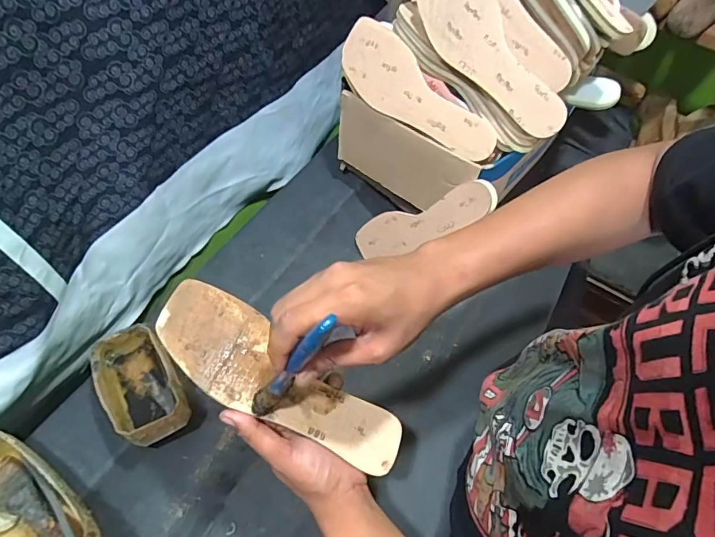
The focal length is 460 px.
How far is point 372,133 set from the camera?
656 mm

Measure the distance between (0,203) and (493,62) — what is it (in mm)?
614

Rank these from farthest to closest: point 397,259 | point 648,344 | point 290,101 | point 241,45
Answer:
point 290,101 > point 241,45 > point 397,259 > point 648,344

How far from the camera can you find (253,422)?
39.6 centimetres

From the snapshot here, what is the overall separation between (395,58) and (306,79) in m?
0.438

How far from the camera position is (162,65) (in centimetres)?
68.0

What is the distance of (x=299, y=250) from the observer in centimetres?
70.4

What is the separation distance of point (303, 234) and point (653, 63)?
928mm

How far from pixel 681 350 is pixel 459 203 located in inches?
15.14

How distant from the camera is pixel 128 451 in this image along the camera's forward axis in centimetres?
55.1

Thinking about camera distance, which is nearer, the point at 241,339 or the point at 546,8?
the point at 241,339

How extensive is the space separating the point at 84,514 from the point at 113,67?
21.18 inches

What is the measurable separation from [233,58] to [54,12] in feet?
0.967

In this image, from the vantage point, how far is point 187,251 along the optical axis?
969 mm

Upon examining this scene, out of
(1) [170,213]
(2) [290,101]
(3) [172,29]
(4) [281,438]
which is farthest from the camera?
(2) [290,101]

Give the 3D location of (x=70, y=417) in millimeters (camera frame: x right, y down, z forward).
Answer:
(-346, 180, 568)

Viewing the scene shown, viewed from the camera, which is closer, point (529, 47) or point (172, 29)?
point (529, 47)

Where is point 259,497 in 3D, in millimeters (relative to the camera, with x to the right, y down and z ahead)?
(-111, 261, 530)

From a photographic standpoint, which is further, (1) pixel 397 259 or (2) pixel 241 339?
(2) pixel 241 339

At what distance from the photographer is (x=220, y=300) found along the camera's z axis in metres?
0.433

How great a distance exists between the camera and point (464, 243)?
1.220 feet

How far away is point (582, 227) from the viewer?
38.5cm

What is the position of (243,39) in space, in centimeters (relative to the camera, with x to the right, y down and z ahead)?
(-19.1, -38.7, 77.3)
